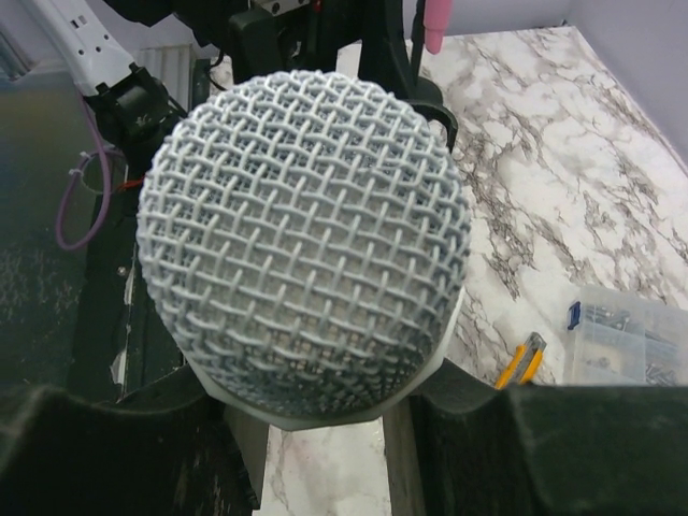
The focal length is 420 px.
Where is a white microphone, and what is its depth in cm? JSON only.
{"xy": [302, 235], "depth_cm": 6.5}
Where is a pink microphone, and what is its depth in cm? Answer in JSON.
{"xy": [433, 32], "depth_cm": 54.1}
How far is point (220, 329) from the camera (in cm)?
6.5
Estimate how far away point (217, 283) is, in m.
0.07
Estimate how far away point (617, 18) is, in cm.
73.3
